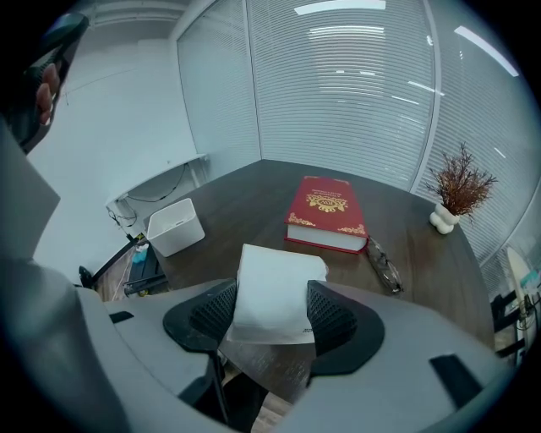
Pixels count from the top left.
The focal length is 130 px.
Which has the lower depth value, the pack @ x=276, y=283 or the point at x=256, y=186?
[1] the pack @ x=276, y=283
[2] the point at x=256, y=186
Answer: 1
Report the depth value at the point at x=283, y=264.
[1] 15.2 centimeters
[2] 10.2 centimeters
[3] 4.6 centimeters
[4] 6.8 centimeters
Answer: 2
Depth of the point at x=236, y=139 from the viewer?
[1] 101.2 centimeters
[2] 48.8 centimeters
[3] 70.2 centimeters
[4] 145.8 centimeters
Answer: 1
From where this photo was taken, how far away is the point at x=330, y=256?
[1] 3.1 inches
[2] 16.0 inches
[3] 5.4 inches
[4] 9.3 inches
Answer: 4
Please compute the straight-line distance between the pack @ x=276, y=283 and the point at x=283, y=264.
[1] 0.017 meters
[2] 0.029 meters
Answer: 1
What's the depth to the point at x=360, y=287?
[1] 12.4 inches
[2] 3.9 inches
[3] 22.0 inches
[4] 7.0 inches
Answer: 4
